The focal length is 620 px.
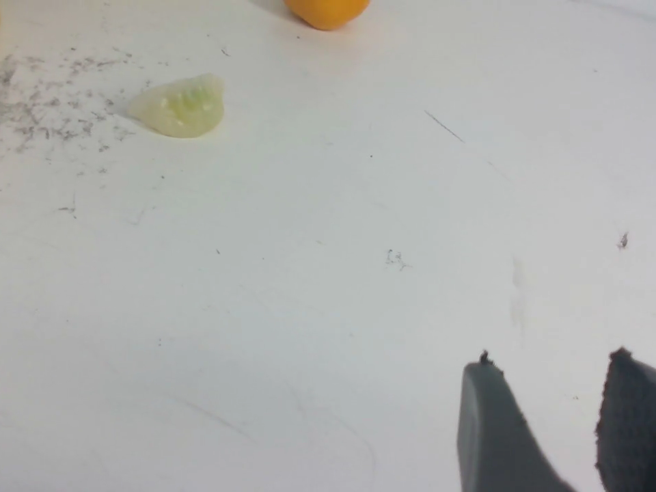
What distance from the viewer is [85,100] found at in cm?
36.0

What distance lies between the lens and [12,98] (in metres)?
0.346

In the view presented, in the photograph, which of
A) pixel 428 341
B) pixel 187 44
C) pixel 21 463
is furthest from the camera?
pixel 187 44

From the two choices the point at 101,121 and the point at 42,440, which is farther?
the point at 101,121

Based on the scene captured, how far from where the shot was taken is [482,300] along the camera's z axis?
1.009ft

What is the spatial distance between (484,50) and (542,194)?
0.198 metres

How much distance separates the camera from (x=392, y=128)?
0.410 meters

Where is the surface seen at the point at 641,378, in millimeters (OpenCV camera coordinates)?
(50, 21, 100)

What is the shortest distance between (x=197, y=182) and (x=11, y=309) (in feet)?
0.385

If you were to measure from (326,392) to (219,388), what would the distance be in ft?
0.140

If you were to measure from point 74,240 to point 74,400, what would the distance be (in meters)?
0.084

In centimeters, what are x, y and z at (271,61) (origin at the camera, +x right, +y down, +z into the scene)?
(-4.0, -13.1, 44.2)

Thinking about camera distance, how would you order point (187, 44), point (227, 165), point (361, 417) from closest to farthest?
point (361, 417)
point (227, 165)
point (187, 44)

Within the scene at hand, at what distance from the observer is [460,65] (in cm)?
50.4

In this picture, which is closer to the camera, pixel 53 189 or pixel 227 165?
pixel 53 189

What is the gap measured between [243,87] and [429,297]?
0.648 feet

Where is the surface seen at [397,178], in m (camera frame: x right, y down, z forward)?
(0.041, -0.040, 0.369)

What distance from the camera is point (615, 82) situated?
0.542m

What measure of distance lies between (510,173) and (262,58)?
7.45 inches

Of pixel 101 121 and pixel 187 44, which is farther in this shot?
pixel 187 44

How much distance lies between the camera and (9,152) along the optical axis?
12.32 inches

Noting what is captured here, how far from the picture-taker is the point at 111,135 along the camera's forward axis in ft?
1.117

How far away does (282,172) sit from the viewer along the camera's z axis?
13.78 inches
